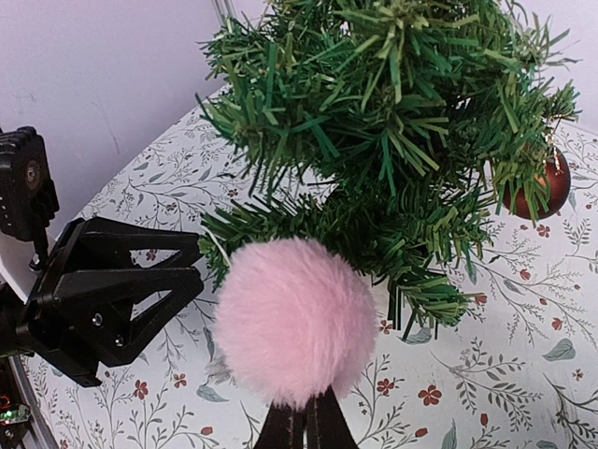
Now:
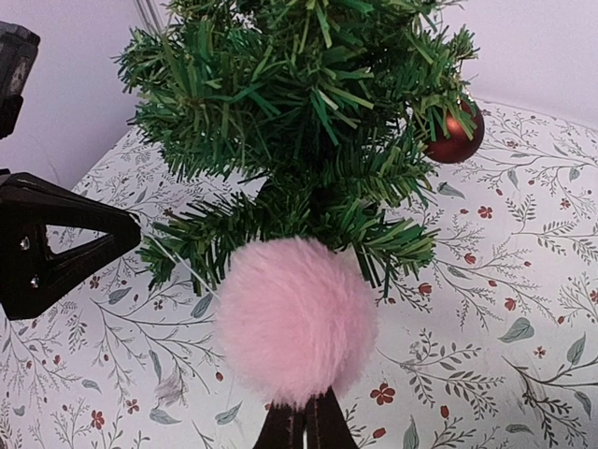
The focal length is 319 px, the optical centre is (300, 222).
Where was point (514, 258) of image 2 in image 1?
[565, 280]
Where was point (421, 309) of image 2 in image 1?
[475, 317]
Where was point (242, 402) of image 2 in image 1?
hidden
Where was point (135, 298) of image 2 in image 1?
hidden
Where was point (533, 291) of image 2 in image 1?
[579, 314]
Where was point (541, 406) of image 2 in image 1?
[571, 427]
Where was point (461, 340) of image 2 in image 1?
[508, 353]
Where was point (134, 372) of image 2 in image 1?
[185, 347]
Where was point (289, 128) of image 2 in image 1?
moved
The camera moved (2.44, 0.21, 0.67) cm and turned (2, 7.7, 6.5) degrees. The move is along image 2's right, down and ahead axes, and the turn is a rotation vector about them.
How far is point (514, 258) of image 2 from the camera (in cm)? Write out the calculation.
In image 1: (565, 280)
Lens distortion: too large to triangulate
Estimated depth ≈ 24.5 cm
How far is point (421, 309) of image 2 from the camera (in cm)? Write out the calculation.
In image 1: (475, 317)
Lens distortion: too large to triangulate
Estimated depth ≈ 23.8 cm
